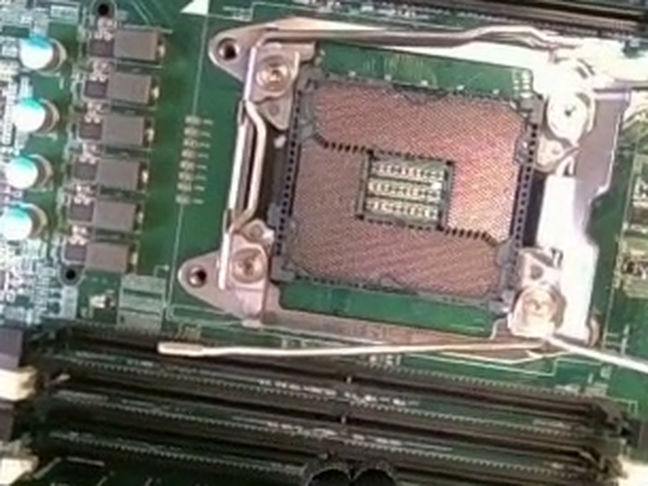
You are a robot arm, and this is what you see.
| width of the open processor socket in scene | 0.062 meters |
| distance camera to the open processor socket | 0.202 meters |
